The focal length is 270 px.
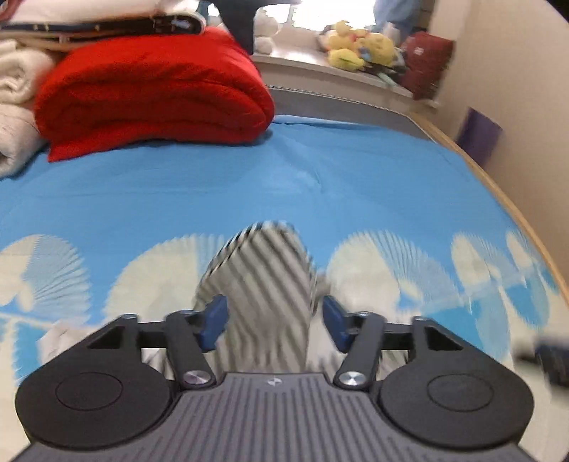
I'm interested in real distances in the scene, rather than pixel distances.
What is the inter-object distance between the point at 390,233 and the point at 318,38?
4.471 feet

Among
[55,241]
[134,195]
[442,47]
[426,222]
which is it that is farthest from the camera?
[442,47]

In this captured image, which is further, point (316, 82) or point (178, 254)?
point (316, 82)

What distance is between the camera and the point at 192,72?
41.6cm

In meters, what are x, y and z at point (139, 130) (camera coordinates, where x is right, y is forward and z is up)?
(-0.305, 0.489, 0.232)

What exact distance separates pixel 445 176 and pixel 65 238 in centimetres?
96.2

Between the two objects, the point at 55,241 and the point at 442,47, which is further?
the point at 442,47

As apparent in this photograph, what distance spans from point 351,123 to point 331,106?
189mm

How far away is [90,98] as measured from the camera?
0.378 meters

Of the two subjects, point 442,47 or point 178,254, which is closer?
point 178,254

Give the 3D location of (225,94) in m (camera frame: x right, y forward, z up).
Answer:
(-0.107, 0.471, 0.286)

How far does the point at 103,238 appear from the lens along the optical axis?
33.8 cm

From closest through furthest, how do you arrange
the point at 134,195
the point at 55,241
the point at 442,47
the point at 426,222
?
the point at 55,241
the point at 134,195
the point at 426,222
the point at 442,47

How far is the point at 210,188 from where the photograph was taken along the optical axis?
0.458 meters

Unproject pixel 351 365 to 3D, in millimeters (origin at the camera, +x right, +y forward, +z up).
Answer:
(20, 65, -36)

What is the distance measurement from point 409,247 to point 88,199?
23.20 inches

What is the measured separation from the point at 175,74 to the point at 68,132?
287 mm

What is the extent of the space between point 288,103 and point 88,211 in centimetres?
71.1

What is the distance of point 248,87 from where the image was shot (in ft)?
1.609

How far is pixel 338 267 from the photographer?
38.6cm

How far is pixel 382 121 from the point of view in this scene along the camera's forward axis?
3.033 feet

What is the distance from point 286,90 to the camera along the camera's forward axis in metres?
0.948

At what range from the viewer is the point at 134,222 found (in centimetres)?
37.1
